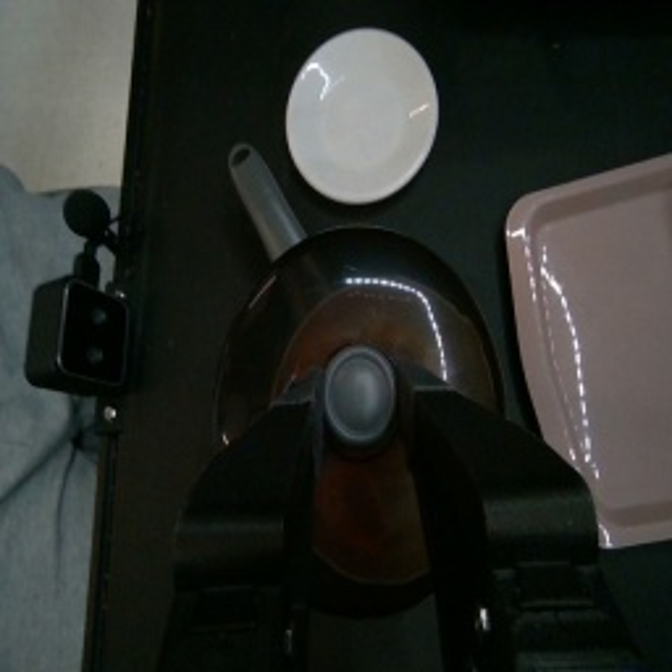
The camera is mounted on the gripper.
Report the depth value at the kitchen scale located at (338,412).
not in view
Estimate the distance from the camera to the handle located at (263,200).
about 9.8 inches
